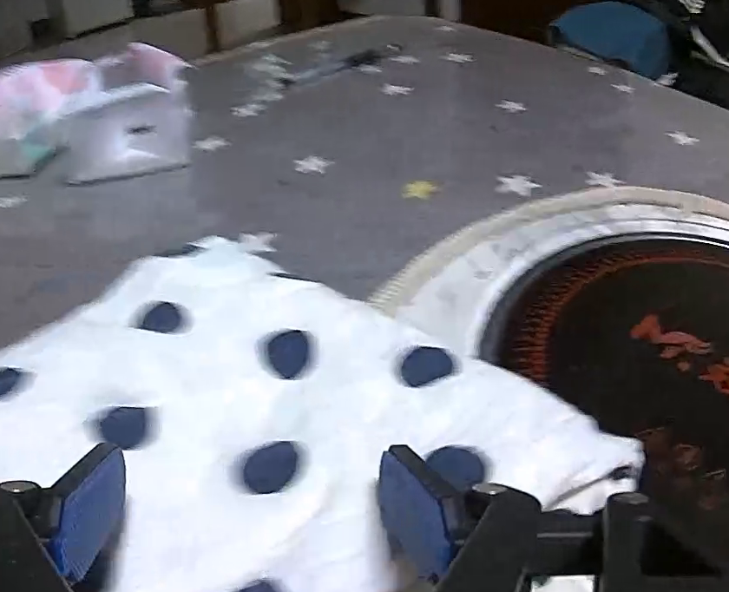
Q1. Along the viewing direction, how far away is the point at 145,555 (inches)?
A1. 6.3

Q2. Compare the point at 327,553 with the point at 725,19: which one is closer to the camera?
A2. point at 327,553

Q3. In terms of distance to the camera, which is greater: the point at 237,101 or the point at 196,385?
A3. point at 237,101

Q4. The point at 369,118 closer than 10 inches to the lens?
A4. No

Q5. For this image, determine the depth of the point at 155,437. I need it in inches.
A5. 7.6

